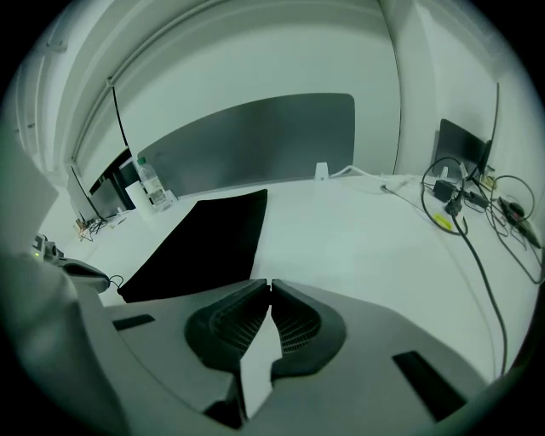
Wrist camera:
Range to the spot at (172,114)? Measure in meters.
0.297 meters
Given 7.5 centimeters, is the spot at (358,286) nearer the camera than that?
No
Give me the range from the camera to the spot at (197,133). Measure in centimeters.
32.6 centimeters
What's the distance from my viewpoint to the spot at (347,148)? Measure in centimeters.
32.4 centimeters
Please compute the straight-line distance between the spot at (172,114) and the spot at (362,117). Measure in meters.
0.599 meters
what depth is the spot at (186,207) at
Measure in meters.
0.407 meters
